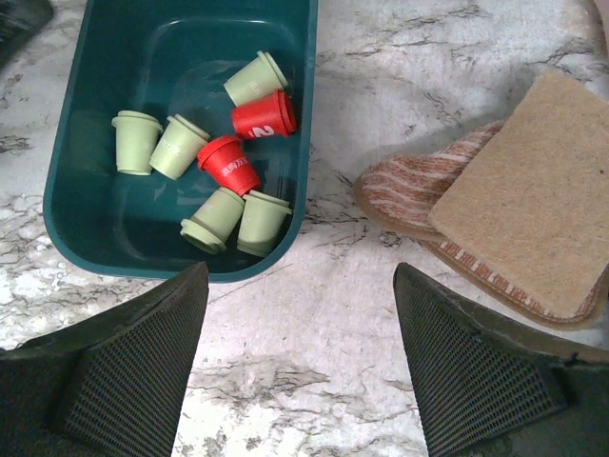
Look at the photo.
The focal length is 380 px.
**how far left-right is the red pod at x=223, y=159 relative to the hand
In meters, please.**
From here, 0.05 meters left.

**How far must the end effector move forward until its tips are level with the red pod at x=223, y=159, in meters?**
0.13 meters more.

